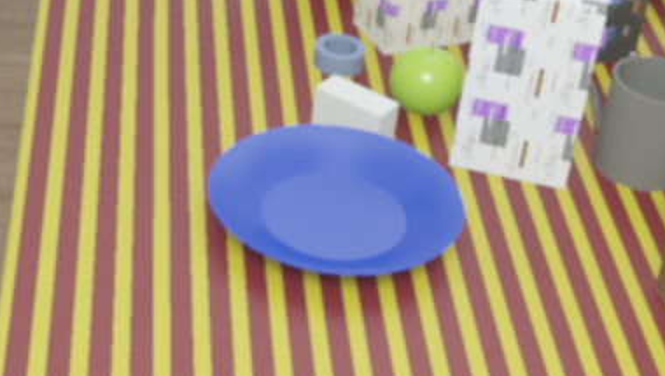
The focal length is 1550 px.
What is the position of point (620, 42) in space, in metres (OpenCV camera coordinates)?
(0.281, -0.142, 1.508)

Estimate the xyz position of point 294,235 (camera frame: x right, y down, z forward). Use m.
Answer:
(-0.029, 0.037, 1.218)

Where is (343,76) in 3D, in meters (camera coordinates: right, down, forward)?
(0.011, -0.104, 1.435)

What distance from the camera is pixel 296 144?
130.2 centimetres

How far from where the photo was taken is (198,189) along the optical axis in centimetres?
126.0

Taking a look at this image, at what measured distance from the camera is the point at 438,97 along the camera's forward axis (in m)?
1.362

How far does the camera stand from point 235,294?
1.155m

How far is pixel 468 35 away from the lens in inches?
59.58

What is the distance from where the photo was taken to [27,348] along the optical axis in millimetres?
1080

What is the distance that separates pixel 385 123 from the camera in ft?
4.363

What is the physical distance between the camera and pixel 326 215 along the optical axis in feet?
4.082

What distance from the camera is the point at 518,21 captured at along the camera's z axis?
124.6cm
